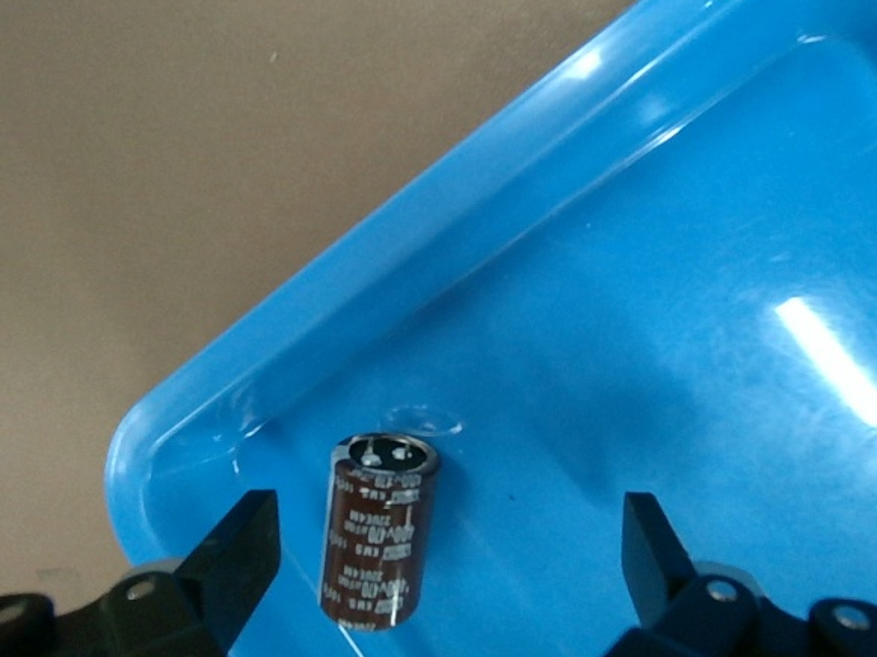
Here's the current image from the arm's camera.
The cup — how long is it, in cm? No cup in this image
